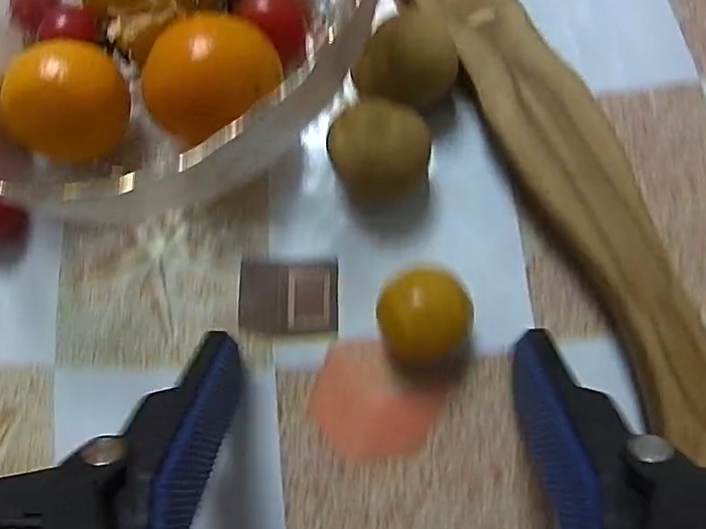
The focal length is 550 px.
Q: Excluding the object nearer the left edge of the view, which one remains, the large orange at x=211, y=62 or the small round yellow tomato at x=424, y=309?
A: the small round yellow tomato
Q: Suppose the large orange at x=211, y=62 gets flicked horizontally so it crosses the whole picture before leaving. Does it go left or right?
A: right
